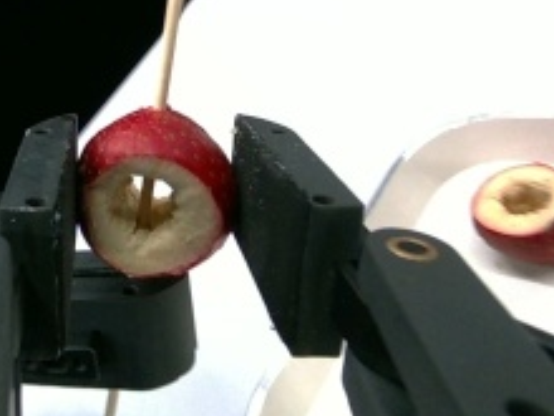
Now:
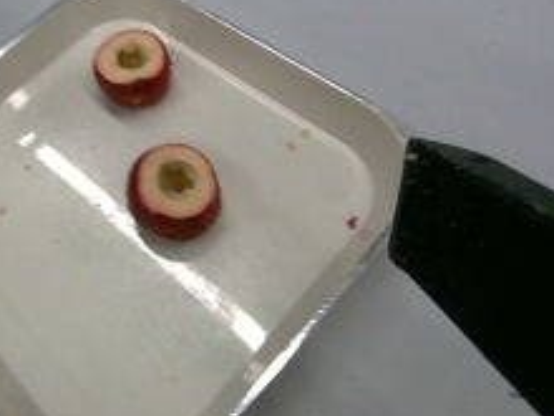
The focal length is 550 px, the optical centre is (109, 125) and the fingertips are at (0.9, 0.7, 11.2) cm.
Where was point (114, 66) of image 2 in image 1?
[505, 216]
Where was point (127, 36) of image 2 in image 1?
[502, 178]
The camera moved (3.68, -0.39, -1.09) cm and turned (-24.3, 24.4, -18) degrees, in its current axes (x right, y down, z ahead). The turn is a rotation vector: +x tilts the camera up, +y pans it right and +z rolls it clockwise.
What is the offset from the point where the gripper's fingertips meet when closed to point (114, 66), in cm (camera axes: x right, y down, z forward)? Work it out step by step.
Match in image 1: (505, 216)
Lens distortion: small
With the camera's turn undone = (505, 216) rotated by (24.3, -24.4, 18) degrees = (214, 49)
Disparity in x = 214 - 114 = 100 px
Pixels from centre = 214 - 109 = 105 px
Depth = (focal length · move right - pixels from centre · move ahead) / disparity = (550 · 3.68 - 105 · (-1.09)) / 100 = (2024 - (-114.45)) / 100 = 2138.45 / 100 = 21.4 cm
Right of the camera = (x - centre x) · depth / focal length = (114 - 109) · 21.4 / 550 = 0.2 cm
Down from the camera = (y - centre y) · depth / focal length = (66 - 125) · 21.4 / 550 = -2.3 cm
Offset = (right, down, depth) - fingertips = (0.2, -2.3, 21.4) - (0.9, 0.7, 11.2) = (-0.7, -3.0, 10.2) cm
Is that point where the fingertips would close? no
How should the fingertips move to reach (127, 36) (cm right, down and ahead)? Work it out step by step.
Match in image 1: (502, 178)
Lens distortion: small
With the camera's turn undone = (502, 178) rotated by (24.3, -24.4, 18) degrees = (226, 19)
Disparity in x = 226 - 127 = 99 px
Pixels from centre = 226 - 109 = 117 px
Depth = (focal length · move right - pixels from centre · move ahead) / disparity = (550 · 3.68 - 117 · (-1.09)) / 99 = (2024 - (-127.53)) / 99 = 2151.53 / 99 = 21.7 cm
Right of the camera = (x - centre x) · depth / focal length = (127 - 109) · 21.7 / 550 = 0.7 cm
Down from the camera = (y - centre y) · depth / focal length = (36 - 125) · 21.7 / 550 = -3.5 cm
Offset = (right, down, depth) - fingertips = (0.7, -3.5, 21.7) - (0.9, 0.7, 11.2) = (-0.2, -4.2, 10.5) cm
Is that point where the fingertips would close? no
